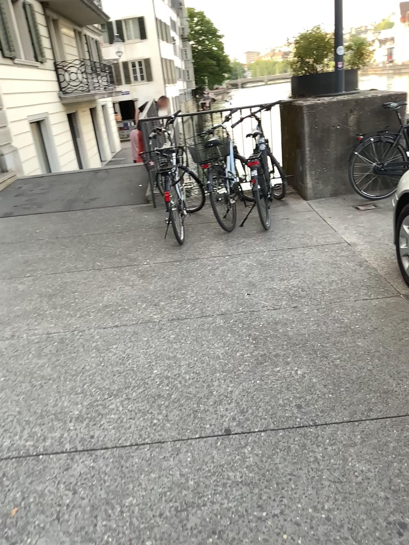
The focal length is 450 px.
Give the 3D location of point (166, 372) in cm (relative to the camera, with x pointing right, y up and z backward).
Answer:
(-21, -56, -249)

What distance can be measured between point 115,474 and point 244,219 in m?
3.47

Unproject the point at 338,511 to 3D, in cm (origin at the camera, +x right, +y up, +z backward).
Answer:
(47, -85, -162)

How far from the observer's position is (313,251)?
156 inches

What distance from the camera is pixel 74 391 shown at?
7.89 ft

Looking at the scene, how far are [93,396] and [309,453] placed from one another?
1.12 m

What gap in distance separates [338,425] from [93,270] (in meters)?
2.70

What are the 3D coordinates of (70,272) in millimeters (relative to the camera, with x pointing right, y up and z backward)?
(-1211, -14, -4074)

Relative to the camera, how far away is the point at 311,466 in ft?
5.93

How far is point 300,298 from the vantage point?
10.3 feet

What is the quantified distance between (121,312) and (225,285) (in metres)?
0.82

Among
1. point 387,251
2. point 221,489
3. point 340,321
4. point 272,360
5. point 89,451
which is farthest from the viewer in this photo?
point 387,251

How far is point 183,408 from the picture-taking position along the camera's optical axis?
7.23 ft

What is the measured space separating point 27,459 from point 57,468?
0.16 m

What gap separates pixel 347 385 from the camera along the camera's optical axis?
225cm

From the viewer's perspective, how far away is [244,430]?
2.03m

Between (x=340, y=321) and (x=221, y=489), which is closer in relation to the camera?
(x=221, y=489)

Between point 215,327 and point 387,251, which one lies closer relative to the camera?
point 215,327

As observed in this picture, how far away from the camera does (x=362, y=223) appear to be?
4.49 metres

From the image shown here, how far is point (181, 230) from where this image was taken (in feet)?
14.9

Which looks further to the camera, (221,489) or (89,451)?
(89,451)

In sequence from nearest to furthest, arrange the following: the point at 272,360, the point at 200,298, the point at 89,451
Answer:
1. the point at 89,451
2. the point at 272,360
3. the point at 200,298

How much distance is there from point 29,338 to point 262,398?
1646 mm
